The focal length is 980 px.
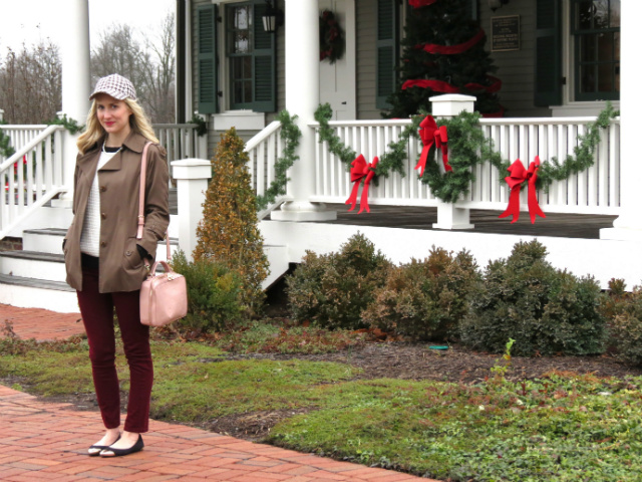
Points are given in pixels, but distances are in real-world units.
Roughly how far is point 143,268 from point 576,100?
8.50 metres

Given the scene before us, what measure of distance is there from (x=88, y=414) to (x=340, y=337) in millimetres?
2529

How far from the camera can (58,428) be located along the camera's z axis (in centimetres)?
551

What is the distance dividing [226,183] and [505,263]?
2.83 metres

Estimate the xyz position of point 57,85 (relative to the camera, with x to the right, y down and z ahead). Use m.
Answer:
(-7.54, -4.44, 28.00)

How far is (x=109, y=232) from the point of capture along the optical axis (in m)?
4.76

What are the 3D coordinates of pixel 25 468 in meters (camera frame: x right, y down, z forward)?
(-1.42, 1.10, 4.71)

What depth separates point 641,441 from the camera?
4730 mm

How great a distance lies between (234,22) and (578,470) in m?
12.9

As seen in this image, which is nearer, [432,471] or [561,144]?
[432,471]

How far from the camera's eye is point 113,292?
4.76 m

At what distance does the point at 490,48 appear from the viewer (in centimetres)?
1272

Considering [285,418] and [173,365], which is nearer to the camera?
[285,418]

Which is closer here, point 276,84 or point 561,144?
point 561,144

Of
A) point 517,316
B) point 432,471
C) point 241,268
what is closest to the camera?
point 432,471

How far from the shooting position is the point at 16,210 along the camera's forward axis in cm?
1191

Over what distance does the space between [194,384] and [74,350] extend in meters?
1.93

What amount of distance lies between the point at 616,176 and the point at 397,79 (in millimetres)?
6154

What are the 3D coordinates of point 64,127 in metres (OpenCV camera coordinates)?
(-3.09, -1.37, 11.77)

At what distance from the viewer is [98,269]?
4.80m

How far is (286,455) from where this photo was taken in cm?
487

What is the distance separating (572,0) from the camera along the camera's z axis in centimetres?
1195

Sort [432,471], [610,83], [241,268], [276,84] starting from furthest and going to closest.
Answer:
[276,84] → [610,83] → [241,268] → [432,471]
